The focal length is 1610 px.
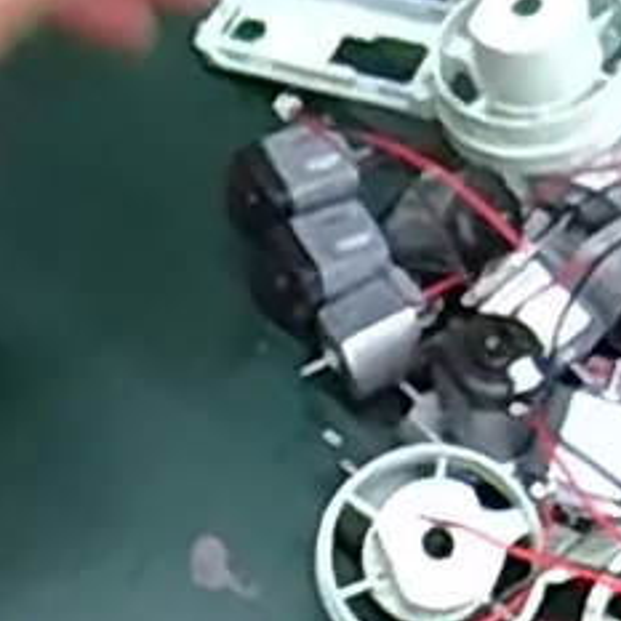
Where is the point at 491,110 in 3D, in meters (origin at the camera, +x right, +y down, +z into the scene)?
(0.034, -0.038, 0.317)

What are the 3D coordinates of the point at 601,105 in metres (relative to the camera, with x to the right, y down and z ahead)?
(0.055, -0.038, 0.314)

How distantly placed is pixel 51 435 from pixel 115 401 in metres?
0.014

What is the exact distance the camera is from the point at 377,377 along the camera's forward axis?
31.0 centimetres

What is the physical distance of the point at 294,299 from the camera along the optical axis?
1.037 feet

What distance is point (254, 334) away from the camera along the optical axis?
0.326m

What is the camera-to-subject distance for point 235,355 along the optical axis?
1.061 feet

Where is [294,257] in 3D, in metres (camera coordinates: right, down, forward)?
(-0.003, -0.010, 0.316)

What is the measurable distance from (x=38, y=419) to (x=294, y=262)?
0.059m

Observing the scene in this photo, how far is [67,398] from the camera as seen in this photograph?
0.318m

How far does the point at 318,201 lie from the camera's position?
323 mm

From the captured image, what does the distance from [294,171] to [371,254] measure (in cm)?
2.4

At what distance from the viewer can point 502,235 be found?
0.306 m

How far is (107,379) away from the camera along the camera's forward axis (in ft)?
1.049

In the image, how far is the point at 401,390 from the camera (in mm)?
314
